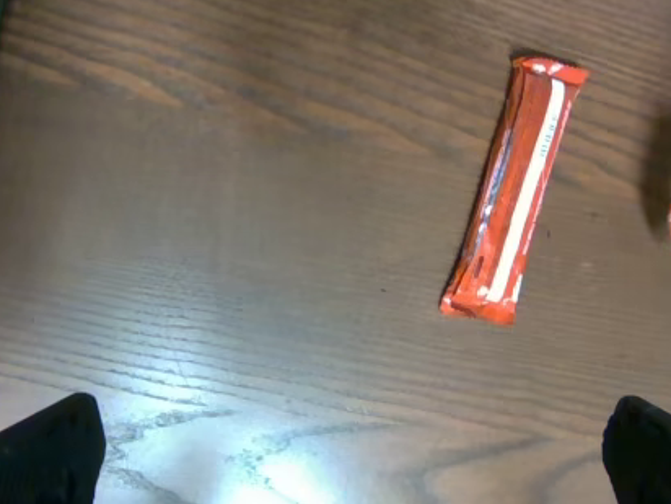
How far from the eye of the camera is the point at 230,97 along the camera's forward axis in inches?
12.80

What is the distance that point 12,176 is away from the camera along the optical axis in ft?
1.012

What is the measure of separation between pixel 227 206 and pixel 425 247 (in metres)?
0.133

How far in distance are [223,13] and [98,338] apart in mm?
211

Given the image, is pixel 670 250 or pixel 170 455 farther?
pixel 670 250

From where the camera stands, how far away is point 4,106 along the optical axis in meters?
0.305

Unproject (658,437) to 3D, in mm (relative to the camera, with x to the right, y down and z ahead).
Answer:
(50, 28, 80)

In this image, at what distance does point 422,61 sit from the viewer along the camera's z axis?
0.344 metres

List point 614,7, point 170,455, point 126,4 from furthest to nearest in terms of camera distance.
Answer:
point 614,7 → point 170,455 → point 126,4

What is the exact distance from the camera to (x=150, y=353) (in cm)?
33.0

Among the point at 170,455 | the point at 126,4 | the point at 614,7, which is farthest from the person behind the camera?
the point at 614,7

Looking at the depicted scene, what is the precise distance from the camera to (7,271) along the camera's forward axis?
0.312 metres

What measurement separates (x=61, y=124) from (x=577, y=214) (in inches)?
13.51

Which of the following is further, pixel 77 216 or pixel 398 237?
pixel 398 237

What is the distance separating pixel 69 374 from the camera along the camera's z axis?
0.323 metres

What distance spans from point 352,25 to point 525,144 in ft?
0.444

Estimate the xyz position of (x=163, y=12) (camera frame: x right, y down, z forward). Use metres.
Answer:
(-0.103, -0.144, 0.314)

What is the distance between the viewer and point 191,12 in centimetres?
31.7

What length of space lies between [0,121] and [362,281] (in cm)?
23.5

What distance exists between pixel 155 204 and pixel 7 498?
26.4 centimetres

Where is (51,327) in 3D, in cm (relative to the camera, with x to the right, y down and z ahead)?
(-16.9, 4.4, 31.9)

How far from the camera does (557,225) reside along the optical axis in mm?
371

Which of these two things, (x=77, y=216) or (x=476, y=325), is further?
(x=476, y=325)
